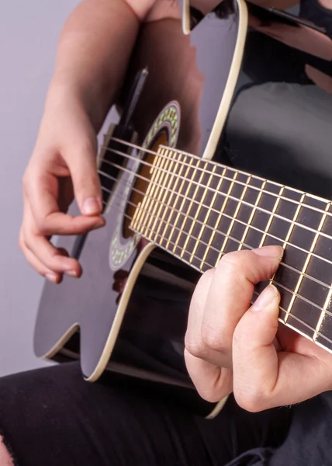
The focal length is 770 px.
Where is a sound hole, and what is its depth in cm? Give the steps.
Location: (143, 180)
Endpoints: (123, 236), (163, 130)
Size in pixels = sqrt((163 - 123)^2 + (236 - 130)^2) = 113 px
Actual size: about 8.6 cm
Distance from the camera = focal length * actual size / size in pixels = 770 * 8.6 / 113 = 58.6 cm
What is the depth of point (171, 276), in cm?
54.3
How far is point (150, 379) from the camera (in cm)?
55.9
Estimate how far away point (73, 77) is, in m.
0.64
